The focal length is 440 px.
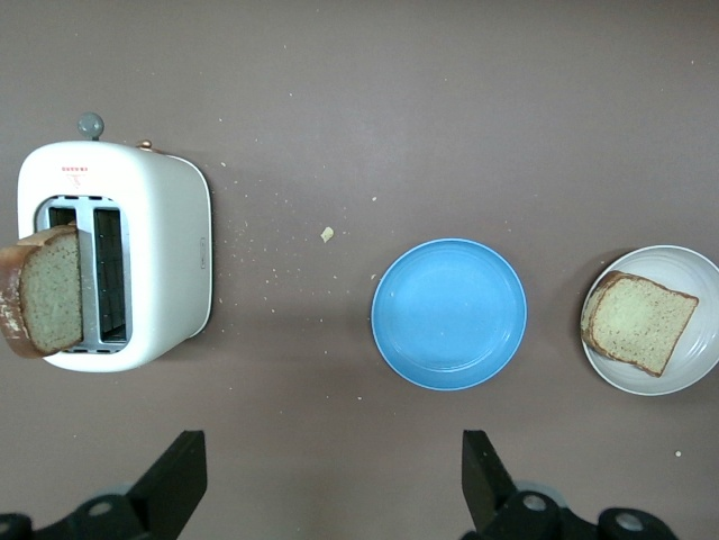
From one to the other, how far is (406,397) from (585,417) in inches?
9.92

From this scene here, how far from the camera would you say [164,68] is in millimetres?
534

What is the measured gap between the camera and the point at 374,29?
1.735 ft

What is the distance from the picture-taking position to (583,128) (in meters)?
0.546

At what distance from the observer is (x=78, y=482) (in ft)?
2.000

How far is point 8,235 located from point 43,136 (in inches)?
5.38

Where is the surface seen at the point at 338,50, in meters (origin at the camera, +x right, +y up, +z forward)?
(-0.030, 0.276, 0.532)

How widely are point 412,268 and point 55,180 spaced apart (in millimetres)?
391

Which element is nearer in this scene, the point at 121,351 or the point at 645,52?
the point at 121,351

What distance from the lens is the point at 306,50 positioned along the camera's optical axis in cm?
53.2

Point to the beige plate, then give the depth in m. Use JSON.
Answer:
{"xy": [699, 358], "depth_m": 0.573}

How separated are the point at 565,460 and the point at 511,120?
0.469 m

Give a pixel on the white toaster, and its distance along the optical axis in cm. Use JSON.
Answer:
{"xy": [164, 259], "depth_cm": 42.5}

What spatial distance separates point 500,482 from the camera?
11.5 centimetres

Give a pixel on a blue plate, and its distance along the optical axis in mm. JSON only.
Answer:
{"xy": [449, 313], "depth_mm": 572}

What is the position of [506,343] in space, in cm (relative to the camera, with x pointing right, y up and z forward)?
(18.7, -9.0, 56.9)

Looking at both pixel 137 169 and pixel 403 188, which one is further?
pixel 403 188

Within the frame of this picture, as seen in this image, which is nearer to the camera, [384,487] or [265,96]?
[265,96]

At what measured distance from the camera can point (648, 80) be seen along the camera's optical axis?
539 millimetres

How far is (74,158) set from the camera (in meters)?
0.391
